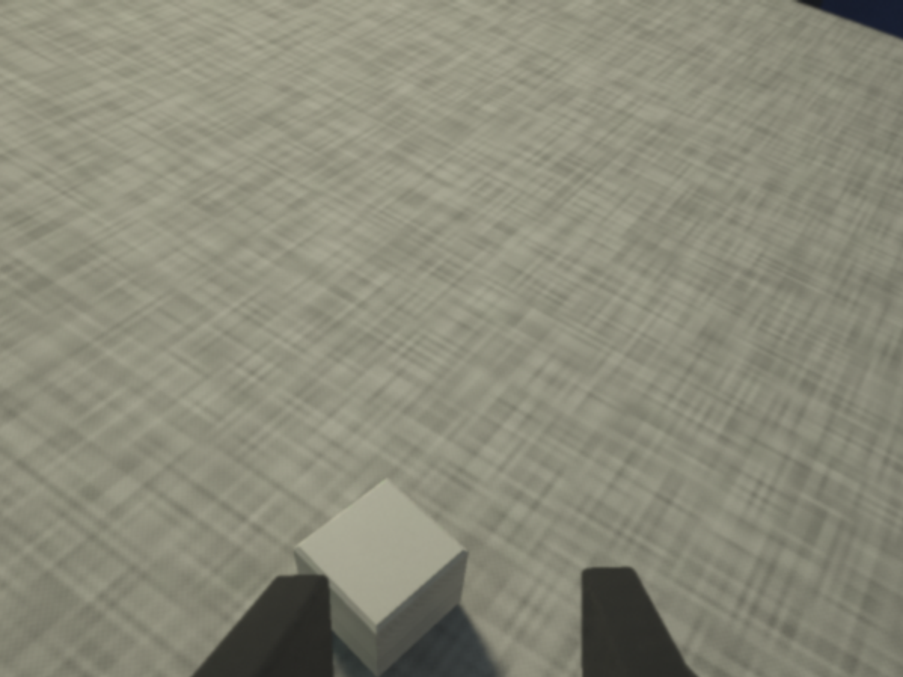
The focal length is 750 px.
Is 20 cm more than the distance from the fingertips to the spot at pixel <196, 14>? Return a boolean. False
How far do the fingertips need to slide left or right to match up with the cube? Left 1.6 cm
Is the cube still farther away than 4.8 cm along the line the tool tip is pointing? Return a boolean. False
